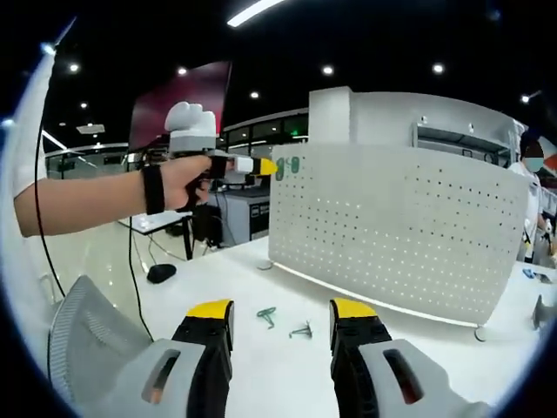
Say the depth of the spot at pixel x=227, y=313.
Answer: 8.6 cm
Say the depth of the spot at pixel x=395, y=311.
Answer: 34.0 cm
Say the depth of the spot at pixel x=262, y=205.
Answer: 252.8 cm
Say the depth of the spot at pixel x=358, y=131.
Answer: 251.5 cm
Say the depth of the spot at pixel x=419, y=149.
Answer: 27.9 cm
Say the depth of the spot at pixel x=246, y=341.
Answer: 27.4 cm
